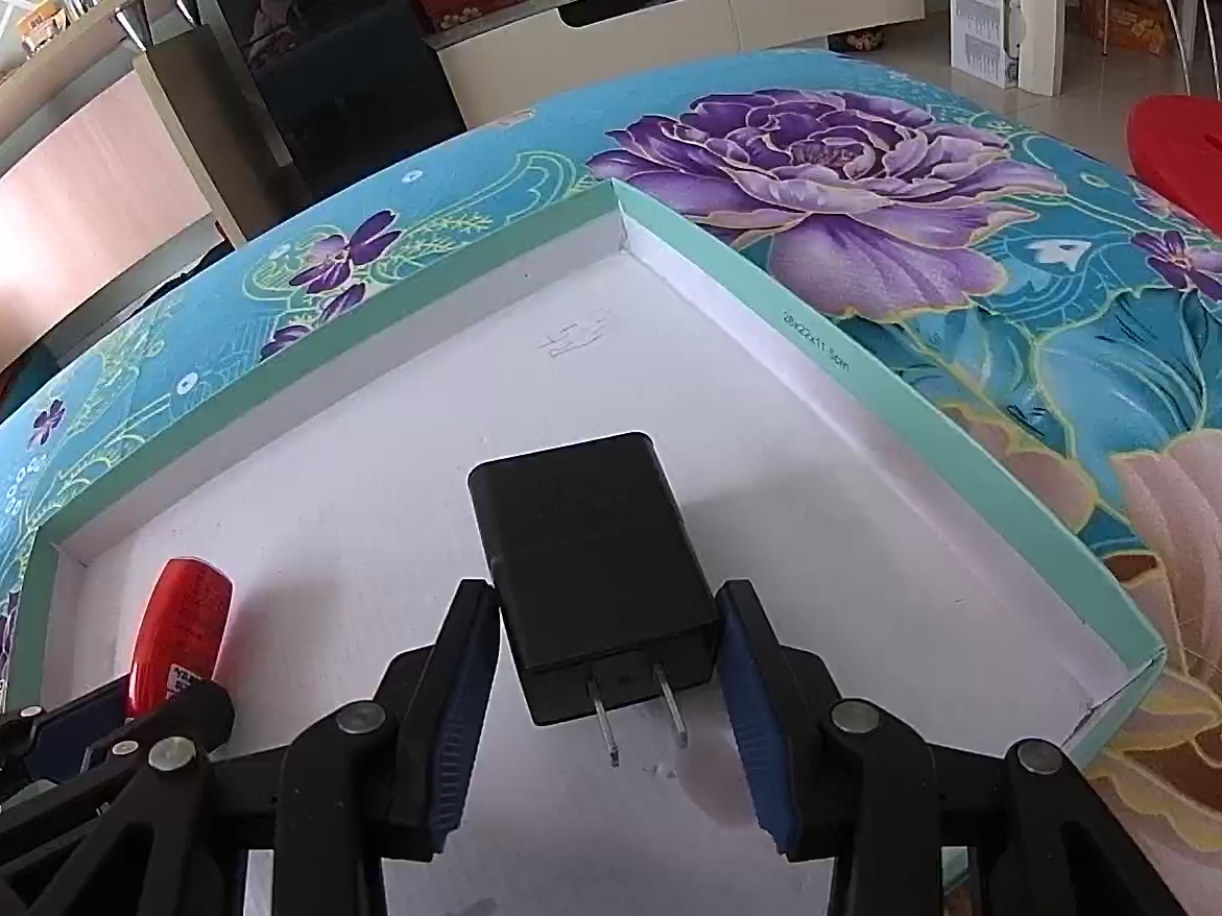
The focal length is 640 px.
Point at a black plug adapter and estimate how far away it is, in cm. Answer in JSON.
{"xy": [611, 618], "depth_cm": 11.2}
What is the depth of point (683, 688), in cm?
12.0
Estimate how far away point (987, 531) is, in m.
0.121
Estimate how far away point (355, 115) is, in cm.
106.3
